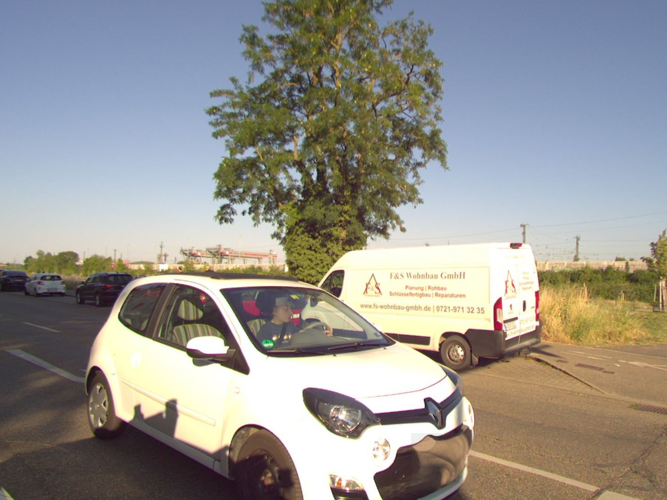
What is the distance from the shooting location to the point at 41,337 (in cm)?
1143

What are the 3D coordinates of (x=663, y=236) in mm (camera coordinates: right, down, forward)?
(22922, -980, 31367)

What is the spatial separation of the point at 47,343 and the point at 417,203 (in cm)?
1573

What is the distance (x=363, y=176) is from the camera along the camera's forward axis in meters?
20.6

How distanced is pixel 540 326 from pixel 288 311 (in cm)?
724

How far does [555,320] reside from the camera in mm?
12427

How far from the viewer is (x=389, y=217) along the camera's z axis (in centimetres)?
2070

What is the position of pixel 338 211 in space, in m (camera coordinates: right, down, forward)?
(0.27, -1.70, 21.34)

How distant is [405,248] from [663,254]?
1177 inches

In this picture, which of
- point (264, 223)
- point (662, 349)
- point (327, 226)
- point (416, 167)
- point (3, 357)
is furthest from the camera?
point (416, 167)

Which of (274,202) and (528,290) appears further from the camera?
(274,202)

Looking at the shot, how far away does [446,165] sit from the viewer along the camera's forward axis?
70.6ft

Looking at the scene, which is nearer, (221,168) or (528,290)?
(528,290)

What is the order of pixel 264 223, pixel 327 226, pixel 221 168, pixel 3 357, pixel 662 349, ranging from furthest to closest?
pixel 264 223 → pixel 327 226 → pixel 221 168 → pixel 662 349 → pixel 3 357

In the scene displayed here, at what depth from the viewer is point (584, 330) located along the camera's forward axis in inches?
498

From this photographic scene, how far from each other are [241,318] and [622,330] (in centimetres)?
1217

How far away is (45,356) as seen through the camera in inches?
341

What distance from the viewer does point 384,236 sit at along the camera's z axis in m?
25.8

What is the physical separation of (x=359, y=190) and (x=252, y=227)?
5.46m

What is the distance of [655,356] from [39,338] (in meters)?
13.9

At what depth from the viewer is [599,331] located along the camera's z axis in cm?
1280

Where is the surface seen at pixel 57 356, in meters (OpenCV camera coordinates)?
(-4.82, 1.82, 8.63)

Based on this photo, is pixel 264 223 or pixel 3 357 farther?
pixel 264 223
